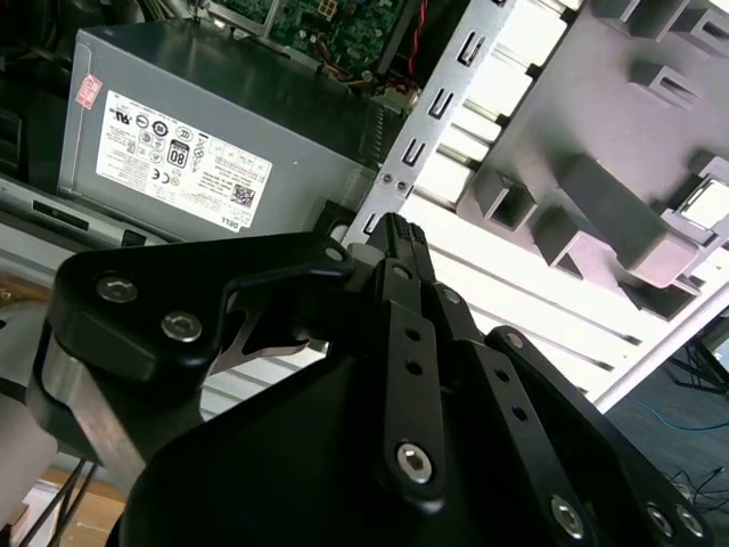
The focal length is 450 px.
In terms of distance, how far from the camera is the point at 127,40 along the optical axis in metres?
0.198

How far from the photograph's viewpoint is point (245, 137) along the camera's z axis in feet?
0.667

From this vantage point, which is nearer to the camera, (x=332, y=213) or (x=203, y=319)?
(x=203, y=319)

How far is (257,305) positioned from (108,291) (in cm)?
3.2

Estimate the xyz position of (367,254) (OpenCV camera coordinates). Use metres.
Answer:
(0.001, -0.005, 0.136)

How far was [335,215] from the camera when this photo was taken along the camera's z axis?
209mm

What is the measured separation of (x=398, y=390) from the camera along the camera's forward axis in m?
0.076

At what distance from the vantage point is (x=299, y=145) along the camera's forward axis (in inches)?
8.02

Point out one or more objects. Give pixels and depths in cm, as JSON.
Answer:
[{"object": "cpu", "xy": [709, 203], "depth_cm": 34.9}]

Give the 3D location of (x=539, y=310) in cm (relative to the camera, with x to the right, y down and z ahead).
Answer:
(17.0, 3.8, 43.5)

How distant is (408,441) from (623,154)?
0.359 metres

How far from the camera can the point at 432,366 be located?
8.6 cm

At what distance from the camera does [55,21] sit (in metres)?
0.308

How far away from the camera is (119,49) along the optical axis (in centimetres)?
18.7

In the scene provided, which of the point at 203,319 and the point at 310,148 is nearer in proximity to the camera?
the point at 203,319

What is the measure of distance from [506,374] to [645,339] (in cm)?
43.4

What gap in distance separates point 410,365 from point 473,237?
0.328 metres
